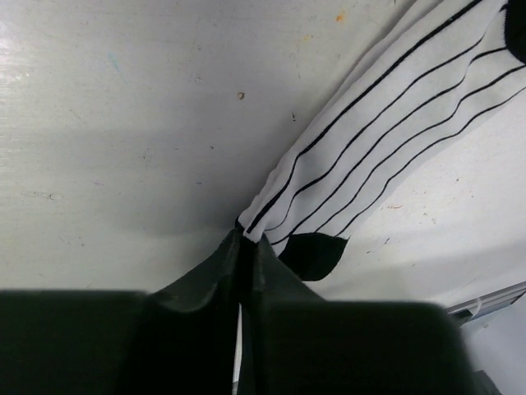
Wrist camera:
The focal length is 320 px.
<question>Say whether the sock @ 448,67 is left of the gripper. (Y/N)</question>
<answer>N</answer>
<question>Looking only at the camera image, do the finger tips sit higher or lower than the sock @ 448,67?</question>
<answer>lower</answer>
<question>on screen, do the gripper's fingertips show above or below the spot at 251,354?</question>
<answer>above</answer>
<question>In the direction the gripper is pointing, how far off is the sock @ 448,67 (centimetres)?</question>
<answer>5.4</answer>
